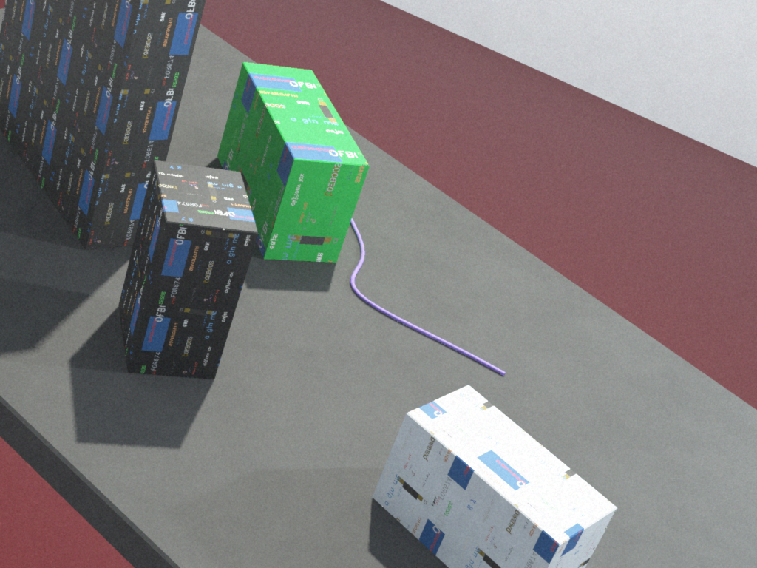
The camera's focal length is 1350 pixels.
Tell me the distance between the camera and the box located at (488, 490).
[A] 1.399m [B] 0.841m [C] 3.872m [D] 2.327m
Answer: B
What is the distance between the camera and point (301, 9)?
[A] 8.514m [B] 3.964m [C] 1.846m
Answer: B
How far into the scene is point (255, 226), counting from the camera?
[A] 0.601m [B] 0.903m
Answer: B
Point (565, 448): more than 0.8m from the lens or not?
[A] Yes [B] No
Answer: A
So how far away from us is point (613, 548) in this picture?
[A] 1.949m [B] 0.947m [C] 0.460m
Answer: B
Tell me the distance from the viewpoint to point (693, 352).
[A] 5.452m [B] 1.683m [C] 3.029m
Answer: C
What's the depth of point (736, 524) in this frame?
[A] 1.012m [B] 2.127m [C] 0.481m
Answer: A
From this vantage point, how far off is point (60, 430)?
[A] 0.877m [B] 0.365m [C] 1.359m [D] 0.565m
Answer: A
